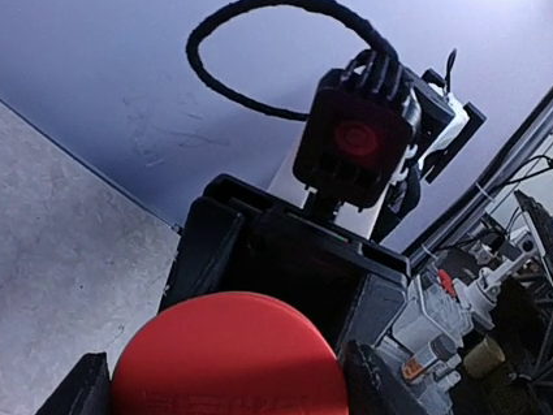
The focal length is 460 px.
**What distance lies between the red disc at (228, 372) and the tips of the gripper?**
12 millimeters

